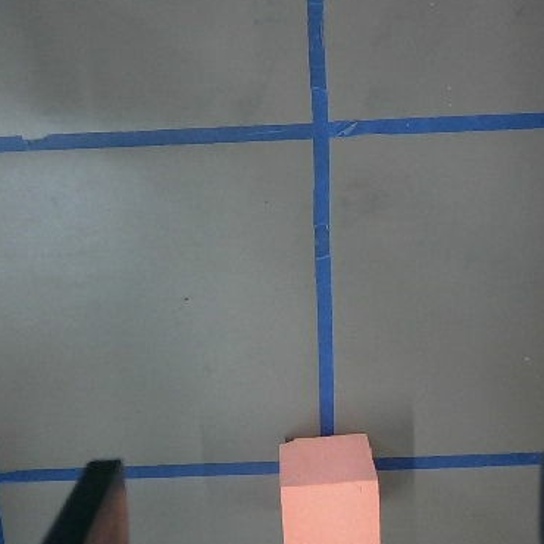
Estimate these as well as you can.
For the arm to point straight at the orange cube at pixel (x=325, y=474), its up/down shift in the gripper's own frame is 132 mm down.
